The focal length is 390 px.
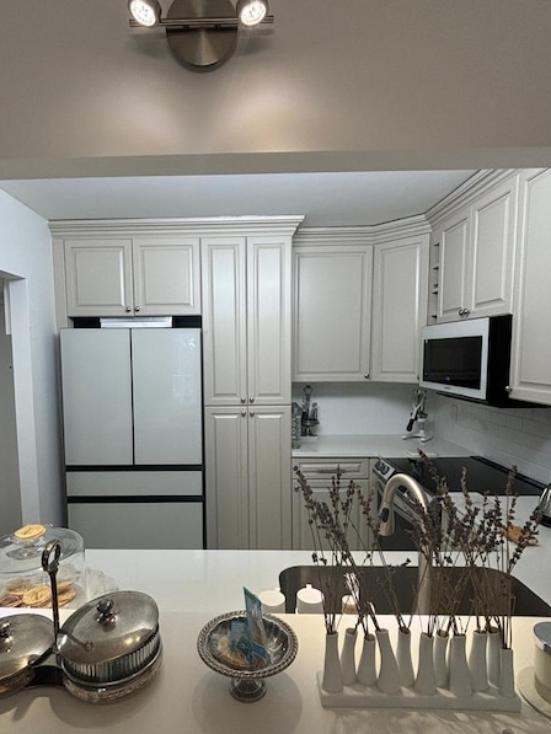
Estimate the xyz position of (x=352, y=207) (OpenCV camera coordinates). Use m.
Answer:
(0.43, -0.93, 2.48)

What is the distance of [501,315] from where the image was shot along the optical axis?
1.85m

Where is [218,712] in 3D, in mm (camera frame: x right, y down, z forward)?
(-97, 567, 588)

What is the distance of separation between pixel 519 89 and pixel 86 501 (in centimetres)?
257

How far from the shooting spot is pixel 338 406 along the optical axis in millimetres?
3195

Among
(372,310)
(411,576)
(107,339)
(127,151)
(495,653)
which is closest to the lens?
(495,653)

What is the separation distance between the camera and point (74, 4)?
78cm

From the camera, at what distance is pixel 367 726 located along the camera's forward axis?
0.59 metres

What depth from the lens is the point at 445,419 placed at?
119 inches

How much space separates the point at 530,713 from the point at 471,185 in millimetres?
2161

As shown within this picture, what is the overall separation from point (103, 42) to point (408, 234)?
227 cm

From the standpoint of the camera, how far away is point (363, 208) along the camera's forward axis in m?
2.51

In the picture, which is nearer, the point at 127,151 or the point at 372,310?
the point at 127,151

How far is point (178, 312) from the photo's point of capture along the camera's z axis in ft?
8.18

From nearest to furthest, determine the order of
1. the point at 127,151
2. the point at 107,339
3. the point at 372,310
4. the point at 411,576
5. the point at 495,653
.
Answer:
the point at 495,653, the point at 127,151, the point at 411,576, the point at 107,339, the point at 372,310

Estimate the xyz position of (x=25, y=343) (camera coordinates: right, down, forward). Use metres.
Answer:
(-1.42, -0.12, 2.06)

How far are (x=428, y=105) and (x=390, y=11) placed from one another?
0.19 metres

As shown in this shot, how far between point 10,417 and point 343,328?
2.77 meters

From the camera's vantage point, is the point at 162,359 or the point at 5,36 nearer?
the point at 5,36

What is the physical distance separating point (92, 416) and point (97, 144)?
184cm

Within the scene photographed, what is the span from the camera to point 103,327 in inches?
92.7

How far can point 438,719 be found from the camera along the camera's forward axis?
613mm

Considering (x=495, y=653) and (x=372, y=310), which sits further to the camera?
(x=372, y=310)
